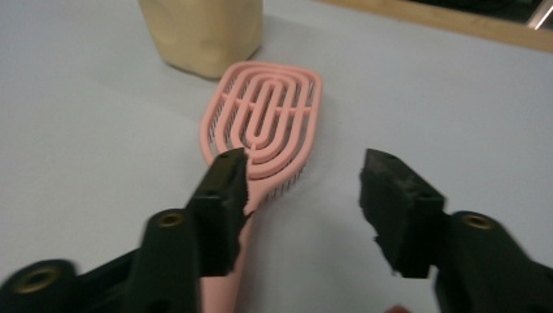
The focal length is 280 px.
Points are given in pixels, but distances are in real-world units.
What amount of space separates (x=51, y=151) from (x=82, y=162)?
0.029 metres

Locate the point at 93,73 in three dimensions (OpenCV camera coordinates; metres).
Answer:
(-0.171, -0.077, 0.263)

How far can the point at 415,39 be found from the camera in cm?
30.0

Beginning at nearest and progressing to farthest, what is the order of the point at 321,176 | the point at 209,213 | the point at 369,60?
the point at 209,213
the point at 321,176
the point at 369,60

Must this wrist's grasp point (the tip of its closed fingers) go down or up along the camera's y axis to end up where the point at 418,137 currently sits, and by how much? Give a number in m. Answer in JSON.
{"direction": "up", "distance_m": 0.021}

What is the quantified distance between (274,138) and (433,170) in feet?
0.383

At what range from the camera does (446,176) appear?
0.197 metres

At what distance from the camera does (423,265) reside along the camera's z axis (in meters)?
0.077

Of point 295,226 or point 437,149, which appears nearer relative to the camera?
point 295,226

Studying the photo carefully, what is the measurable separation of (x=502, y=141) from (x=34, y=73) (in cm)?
40.7

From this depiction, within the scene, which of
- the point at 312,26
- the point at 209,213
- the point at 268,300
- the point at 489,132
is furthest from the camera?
the point at 312,26

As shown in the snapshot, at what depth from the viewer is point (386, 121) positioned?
0.228 metres

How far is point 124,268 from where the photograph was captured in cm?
6.5

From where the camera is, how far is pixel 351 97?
245 millimetres

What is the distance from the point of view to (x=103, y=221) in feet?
0.581

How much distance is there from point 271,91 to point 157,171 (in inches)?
3.90

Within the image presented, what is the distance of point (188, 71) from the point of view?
265 millimetres

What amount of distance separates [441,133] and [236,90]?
0.161 m

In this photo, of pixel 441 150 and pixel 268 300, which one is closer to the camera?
pixel 268 300

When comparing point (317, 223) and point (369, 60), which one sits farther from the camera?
point (369, 60)

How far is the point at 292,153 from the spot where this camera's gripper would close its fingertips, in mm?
60

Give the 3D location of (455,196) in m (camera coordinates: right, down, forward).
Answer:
(0.120, 0.027, 0.188)

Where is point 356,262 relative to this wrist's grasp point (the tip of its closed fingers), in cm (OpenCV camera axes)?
(3.8, 5.5, 5.0)

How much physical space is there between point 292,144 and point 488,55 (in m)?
0.249

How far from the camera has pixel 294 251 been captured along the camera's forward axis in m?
0.167

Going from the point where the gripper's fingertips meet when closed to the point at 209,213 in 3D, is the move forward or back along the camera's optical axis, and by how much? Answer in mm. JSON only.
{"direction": "back", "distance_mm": 40}

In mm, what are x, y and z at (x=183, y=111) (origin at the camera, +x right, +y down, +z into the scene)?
(-77, -37, 234)
